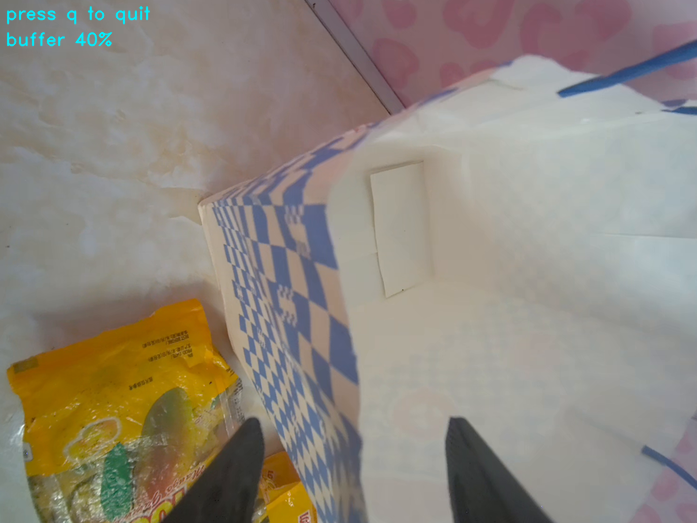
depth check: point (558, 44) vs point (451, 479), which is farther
point (558, 44)
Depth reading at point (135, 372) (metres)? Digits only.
0.254
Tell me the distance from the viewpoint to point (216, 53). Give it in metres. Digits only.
0.284
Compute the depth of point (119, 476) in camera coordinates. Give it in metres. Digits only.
0.251
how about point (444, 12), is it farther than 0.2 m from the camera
Yes
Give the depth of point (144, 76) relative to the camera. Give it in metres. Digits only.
0.261
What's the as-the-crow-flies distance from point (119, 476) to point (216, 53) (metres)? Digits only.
0.338
